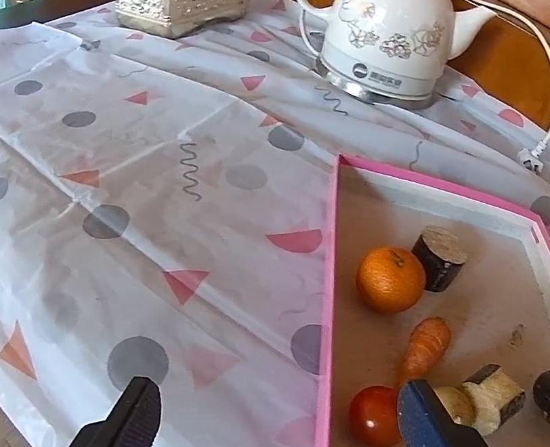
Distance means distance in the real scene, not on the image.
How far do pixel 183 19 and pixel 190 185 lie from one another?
1.090 feet

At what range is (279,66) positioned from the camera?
0.481 m

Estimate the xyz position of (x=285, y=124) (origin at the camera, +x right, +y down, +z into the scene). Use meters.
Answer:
(0.009, -0.090, 0.371)

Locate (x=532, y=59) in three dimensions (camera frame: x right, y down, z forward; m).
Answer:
(0.343, -0.232, 0.454)

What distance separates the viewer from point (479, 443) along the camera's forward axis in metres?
0.076

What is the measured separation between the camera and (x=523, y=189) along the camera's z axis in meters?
0.361

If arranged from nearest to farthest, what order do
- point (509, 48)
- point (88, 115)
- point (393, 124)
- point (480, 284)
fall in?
point (480, 284), point (88, 115), point (393, 124), point (509, 48)

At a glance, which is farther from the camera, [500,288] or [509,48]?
[509,48]

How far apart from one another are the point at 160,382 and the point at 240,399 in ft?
0.132

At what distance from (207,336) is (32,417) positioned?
111 mm

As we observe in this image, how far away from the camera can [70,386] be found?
18.4cm

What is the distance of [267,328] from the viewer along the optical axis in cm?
21.8

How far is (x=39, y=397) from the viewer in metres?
0.184

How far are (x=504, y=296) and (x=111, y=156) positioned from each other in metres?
0.315

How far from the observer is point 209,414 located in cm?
17.8

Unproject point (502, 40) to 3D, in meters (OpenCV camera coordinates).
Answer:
(0.305, -0.259, 0.470)

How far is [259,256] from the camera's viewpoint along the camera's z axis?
0.839 feet

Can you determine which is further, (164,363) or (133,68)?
(133,68)

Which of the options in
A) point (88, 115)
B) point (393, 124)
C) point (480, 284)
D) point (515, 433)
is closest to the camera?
point (515, 433)

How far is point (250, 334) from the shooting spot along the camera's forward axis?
213 millimetres

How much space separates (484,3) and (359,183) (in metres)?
0.378

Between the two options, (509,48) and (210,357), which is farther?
(509,48)

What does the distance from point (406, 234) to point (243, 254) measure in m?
0.122
